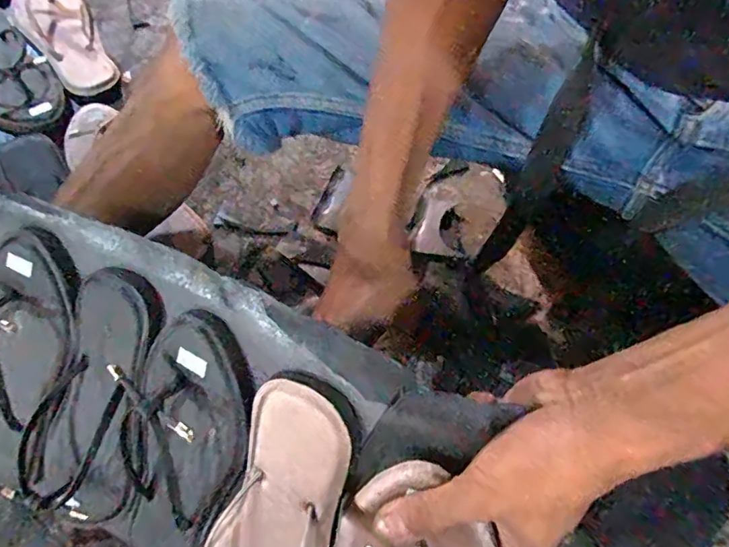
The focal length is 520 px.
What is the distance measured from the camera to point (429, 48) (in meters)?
0.354

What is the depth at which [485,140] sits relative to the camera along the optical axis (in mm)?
436

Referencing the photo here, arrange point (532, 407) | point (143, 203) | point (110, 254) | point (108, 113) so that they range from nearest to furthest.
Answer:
point (532, 407) < point (110, 254) < point (143, 203) < point (108, 113)

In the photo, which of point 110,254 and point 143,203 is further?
point 143,203

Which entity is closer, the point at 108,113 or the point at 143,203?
the point at 143,203

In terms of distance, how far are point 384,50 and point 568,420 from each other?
0.859 feet

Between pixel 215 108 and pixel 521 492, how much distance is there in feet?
1.225

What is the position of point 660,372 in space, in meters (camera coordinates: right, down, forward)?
(0.137, 0.046, 0.265)

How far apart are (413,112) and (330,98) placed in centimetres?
10.4

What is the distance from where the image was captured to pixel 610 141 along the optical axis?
0.407m

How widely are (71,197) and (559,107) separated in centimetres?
42.7

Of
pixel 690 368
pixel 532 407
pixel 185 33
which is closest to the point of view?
pixel 690 368

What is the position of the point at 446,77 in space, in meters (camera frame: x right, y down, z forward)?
(0.055, -0.137, 0.367)

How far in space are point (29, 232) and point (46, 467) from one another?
19.5 cm

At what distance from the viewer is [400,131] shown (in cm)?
37.1

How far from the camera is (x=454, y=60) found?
0.365 metres

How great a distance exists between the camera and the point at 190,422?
35.1cm

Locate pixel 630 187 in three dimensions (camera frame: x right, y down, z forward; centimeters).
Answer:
(19.0, -6.3, 40.0)

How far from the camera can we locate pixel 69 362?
15.20 inches

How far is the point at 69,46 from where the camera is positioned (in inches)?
24.62

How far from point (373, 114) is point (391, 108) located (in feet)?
0.054

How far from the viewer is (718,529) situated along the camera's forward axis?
0.482 meters

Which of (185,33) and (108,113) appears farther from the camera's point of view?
(108,113)
